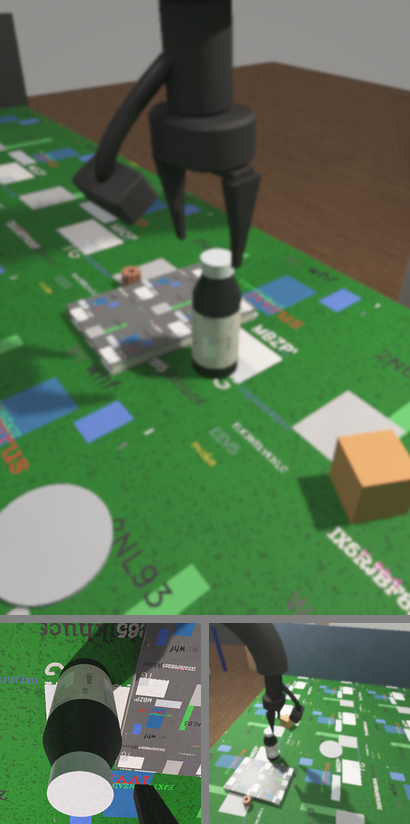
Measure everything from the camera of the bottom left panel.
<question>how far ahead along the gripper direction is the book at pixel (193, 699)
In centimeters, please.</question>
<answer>Approx. 12.8 centimeters.</answer>
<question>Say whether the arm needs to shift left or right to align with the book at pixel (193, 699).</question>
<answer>Right.</answer>
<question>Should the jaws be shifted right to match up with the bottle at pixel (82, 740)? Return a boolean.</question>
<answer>True</answer>
